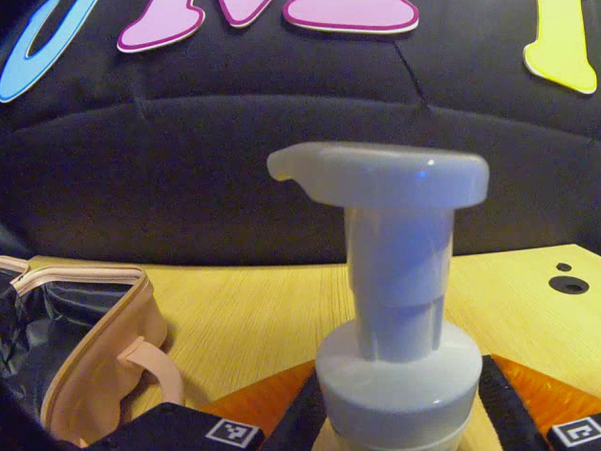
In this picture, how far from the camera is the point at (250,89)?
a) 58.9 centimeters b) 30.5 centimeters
b
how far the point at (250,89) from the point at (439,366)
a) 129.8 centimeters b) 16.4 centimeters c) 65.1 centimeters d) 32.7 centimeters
d
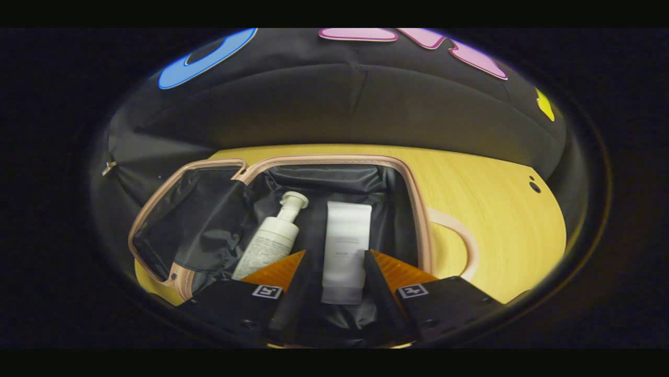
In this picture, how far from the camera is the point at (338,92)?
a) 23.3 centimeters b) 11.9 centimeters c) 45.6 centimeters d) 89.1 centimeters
a
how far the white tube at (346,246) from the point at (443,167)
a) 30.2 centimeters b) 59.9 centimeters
a
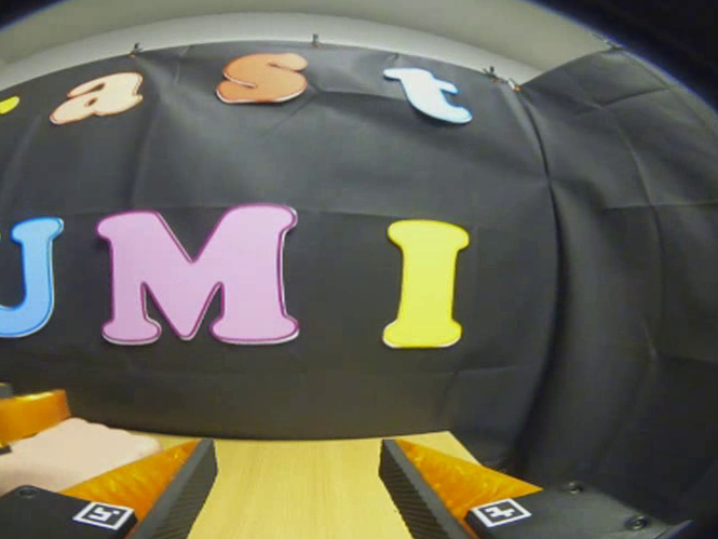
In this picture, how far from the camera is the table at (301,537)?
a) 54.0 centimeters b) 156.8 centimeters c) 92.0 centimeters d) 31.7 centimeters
d
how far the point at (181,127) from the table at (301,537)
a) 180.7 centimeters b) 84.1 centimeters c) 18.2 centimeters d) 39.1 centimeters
b
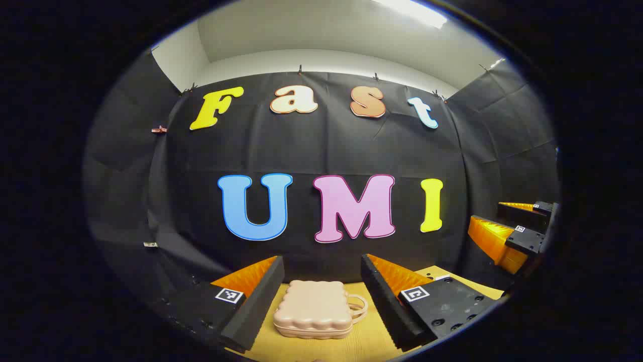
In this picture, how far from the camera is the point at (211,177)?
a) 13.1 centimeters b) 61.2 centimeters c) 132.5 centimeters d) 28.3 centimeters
b
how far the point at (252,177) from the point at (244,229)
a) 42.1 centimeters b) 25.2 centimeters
b
